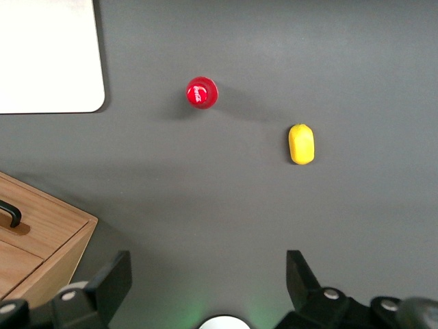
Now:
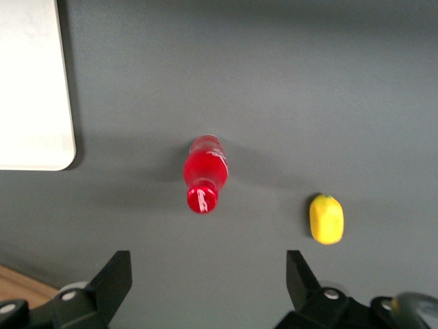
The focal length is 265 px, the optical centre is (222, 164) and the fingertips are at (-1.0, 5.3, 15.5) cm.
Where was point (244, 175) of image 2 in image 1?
[235, 112]
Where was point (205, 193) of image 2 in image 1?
[199, 88]
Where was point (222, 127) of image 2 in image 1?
[215, 73]
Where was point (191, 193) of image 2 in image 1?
[189, 90]
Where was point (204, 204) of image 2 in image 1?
[198, 96]
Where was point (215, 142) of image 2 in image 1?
[211, 84]
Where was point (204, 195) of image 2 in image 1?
[199, 89]
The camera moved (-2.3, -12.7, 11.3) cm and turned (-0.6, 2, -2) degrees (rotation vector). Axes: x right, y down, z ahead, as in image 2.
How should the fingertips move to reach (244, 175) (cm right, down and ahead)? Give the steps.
In image 1: (235, 112)
Lens distortion: small
With the camera's turn undone = (235, 112) rotated by (0.6, -2, 2) degrees = (228, 110)
Parallax in y = 110 - 175 = -65 px
Pixels from centre = 110 - 164 = -54 px
Depth = (focal length × move down - pixels from centre × move ahead) / parallax = (265 × (-12.7) - (-54) × 11.3) / (-65) = (-3365.5 - (-610.2)) / (-65) = -2755.3 / (-65) = 42.4 cm
Right of the camera = (x - centre x) × depth / focal length = (244 - 222) × 42.4 / 265 = 3.5 cm
Down from the camera = (y - centre y) × depth / focal length = (175 - 164) × 42.4 / 265 = 1.8 cm
From the fingertips = (right, down, depth) - fingertips = (3.5, 1.8, 42.4) - (-1.0, 5.3, 15.5) = (4.5, -3.5, 26.9) cm
Between the fingers? no
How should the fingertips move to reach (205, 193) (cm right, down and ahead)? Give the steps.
In image 1: (199, 88)
Lens distortion: small
With the camera's turn undone = (199, 88) rotated by (0.6, -2, 2) degrees = (192, 84)
Parallax in y = 84 - 193 = -109 px
Pixels from centre = 84 - 164 = -80 px
Depth = (focal length × move down - pixels from centre × move ahead) / parallax = (265 × (-12.7) - (-80) × 11.3) / (-109) = (-3365.5 - (-904)) / (-109) = -2461.5 / (-109) = 22.6 cm
Right of the camera = (x - centre x) × depth / focal length = (205 - 222) × 22.6 / 265 = -1.4 cm
Down from the camera = (y - centre y) × depth / focal length = (193 - 164) × 22.6 / 265 = 2.5 cm
From the fingertips = (right, down, depth) - fingertips = (-1.4, 2.5, 22.6) - (-1.0, 5.3, 15.5) = (-0.4, -2.8, 7.1) cm
Between the fingers? no
